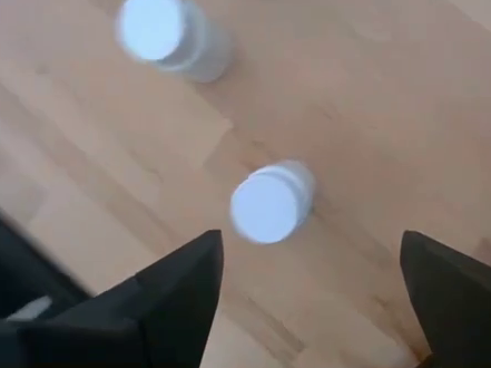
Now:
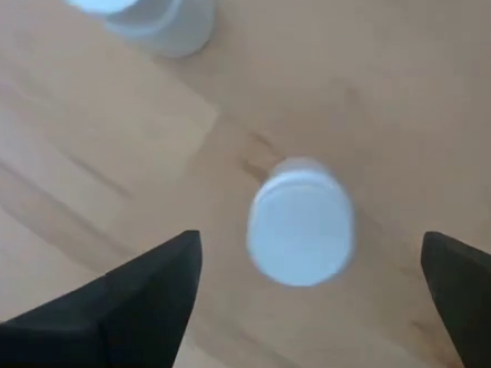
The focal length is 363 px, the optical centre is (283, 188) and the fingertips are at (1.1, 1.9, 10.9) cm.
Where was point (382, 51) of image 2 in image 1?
[350, 79]
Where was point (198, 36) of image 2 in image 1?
[219, 68]
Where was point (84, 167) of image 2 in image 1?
[135, 158]
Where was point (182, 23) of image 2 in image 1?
[206, 60]
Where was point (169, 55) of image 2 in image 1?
[197, 81]
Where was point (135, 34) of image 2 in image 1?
[174, 69]
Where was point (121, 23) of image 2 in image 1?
[165, 64]
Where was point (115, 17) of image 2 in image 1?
[161, 61]
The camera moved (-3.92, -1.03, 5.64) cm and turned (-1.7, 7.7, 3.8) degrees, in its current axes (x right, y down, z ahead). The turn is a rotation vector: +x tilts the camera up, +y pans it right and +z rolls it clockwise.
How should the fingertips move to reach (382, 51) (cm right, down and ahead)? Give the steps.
Match in image 1: (350, 79)
Lens distortion: small
Corrected for the turn = (350, 79) rotated by (1.7, -7.7, -3.8) degrees = (293, 66)
Disparity in x = 293 − 382 = -89 px
Pixels from centre = 293 − 283 = 10 px
Depth = (focal length × move right − pixels from centre × move ahead) ÷ disparity = (363 × (-3.92) − 10 × 5.64) ÷ (-89) = (-1422.96 − 56.4) ÷ (-89) = -1479.36 ÷ (-89) = 16.6 cm
Right of the camera = (x − centre x) × depth ÷ focal length = (382 − 283) × 16.6 ÷ 363 = 4.5 cm
Down from the camera = (y − centre y) × depth ÷ focal length = (51 − 188) × 16.6 ÷ 363 = -6.3 cm
From the fingertips = (right, down, depth) − fingertips = (4.5, -6.3, 16.6) − (1.1, 1.9, 10.9) = (3.4, -8.2, 5.7) cm
If I closed now, would that point be between the fingertips? no
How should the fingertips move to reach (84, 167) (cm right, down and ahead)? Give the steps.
Match in image 1: (135, 158)
Lens distortion: small
Corrected for the turn = (135, 158) rotated by (1.7, -7.7, -3.8) degrees = (72, 157)
Disparity in x = 72 − 84 = -12 px
Pixels from centre = 72 − 283 = -211 px
Depth = (focal length × move right − pixels from centre × move ahead) ÷ disparity = (363 × (-3.92) − (-211) × 5.64) ÷ (-12) = (-1422.96 − (-1190.04)) ÷ (-12) = -232.92 ÷ (-12) = 19.4 cm
Right of the camera ≈ -10.8 cm
Down from the camera ≈ -1.1 cm
From the fingertips = (right, down, depth) − fingertips = (-10.8, -1.1, 19.4) − (1.1, 1.9, 10.9) = (-11.9, -3.0, 8.5) cm
If I closed now, would that point be between the fingertips? no
